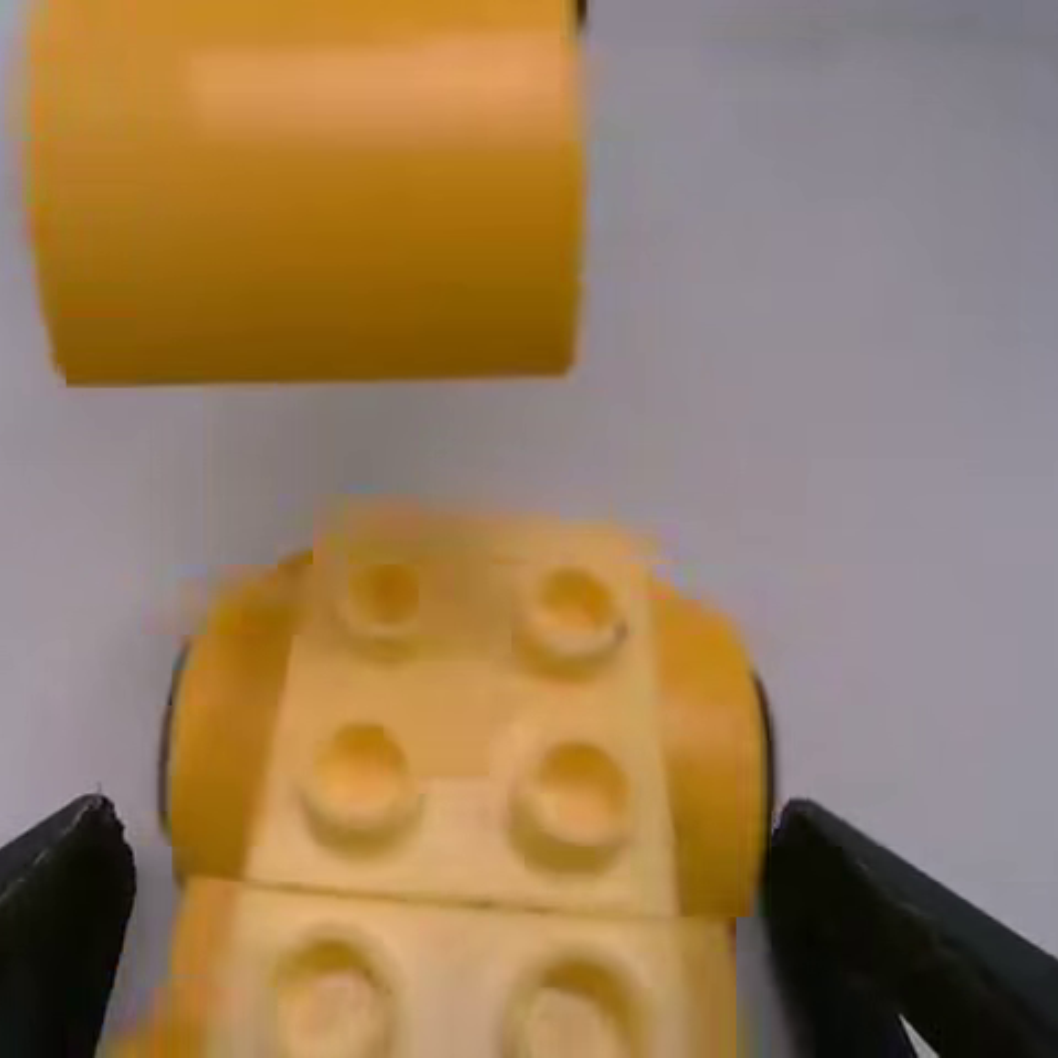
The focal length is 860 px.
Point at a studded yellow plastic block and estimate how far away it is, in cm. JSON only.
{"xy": [466, 759], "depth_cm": 6.7}
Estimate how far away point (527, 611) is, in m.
0.074
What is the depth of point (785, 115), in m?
0.236
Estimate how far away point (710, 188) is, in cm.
20.9
